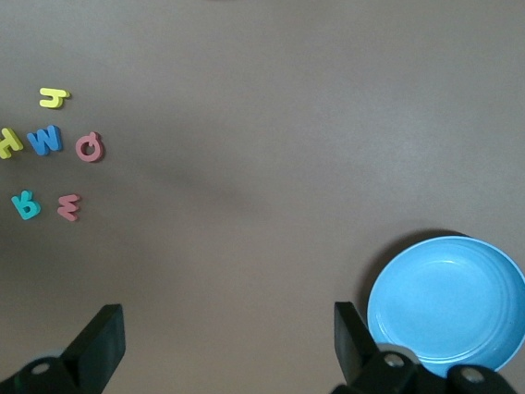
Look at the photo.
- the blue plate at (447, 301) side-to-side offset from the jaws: 26 cm to the right
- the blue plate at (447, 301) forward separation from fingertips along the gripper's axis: 28 cm
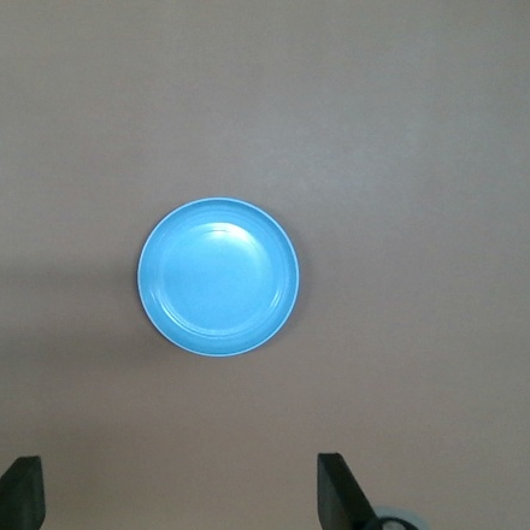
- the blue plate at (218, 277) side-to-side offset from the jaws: 2 cm to the right
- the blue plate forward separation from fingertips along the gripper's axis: 43 cm
